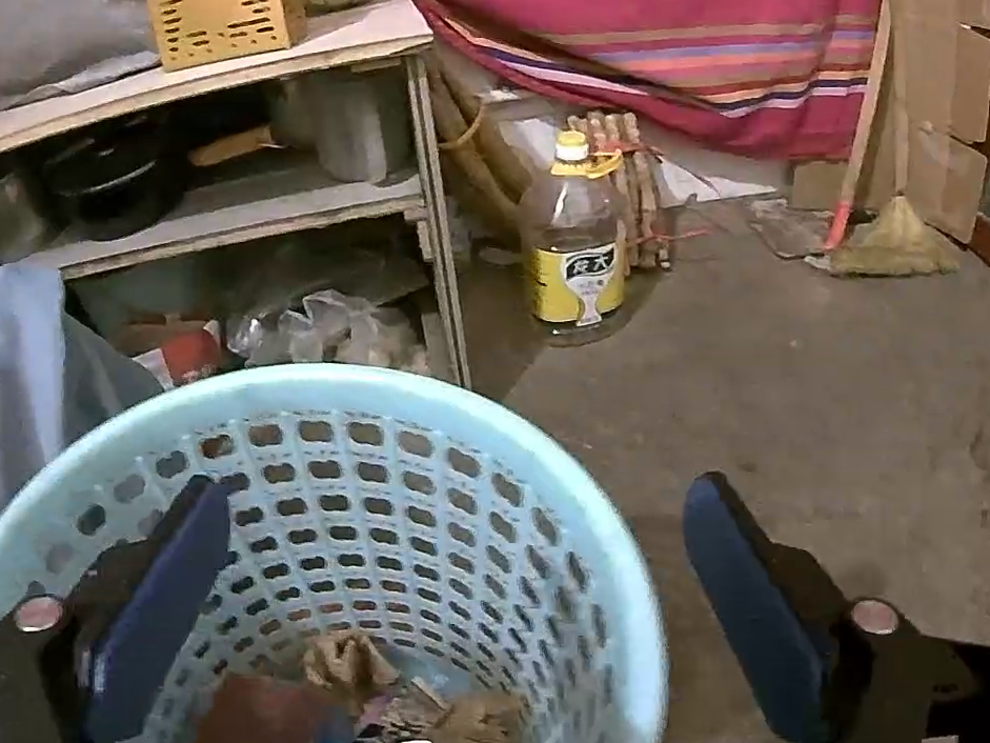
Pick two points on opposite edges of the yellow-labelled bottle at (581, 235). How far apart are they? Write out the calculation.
Real size: about 15.3 cm
Endpoints: (523, 238), (621, 233)
Size in pixels = sqrt((621 - 523)^2 + (238 - 233)^2) = 98 px
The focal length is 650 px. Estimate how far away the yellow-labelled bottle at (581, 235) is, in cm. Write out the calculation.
Distance from the camera = focal length * real size / size in pixels = 650 * 15.3 / 98 = 101.5 cm
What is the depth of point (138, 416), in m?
0.26
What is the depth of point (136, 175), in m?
0.72
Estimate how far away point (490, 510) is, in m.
0.27
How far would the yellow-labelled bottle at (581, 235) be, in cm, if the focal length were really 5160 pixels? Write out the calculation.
Distance from the camera = focal length * real size / size in pixels = 5160 * 15.3 / 98 = 805.6 cm
